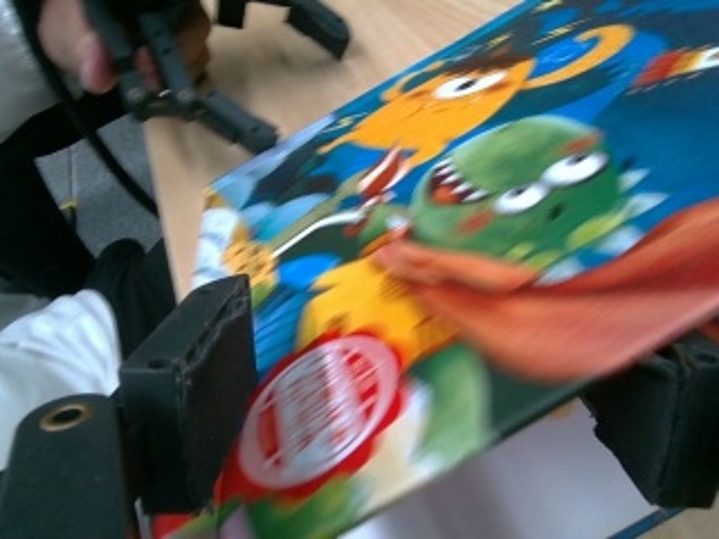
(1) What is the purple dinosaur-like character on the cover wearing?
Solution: The character is green, and it wears an orange-red cape.
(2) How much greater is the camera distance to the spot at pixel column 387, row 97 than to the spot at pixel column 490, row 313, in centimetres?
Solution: 9.8 cm
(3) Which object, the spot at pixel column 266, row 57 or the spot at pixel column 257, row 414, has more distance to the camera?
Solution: the spot at pixel column 266, row 57
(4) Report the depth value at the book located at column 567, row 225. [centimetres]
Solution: 10.8 cm
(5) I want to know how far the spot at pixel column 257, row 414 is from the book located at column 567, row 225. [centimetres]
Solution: 7.7 cm
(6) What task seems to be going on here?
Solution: A gripper seems to be picking up or moving a colorful illustrated book at a table.
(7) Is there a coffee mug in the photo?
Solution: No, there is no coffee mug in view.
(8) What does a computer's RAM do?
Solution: It temporarily holds data and programs in use.
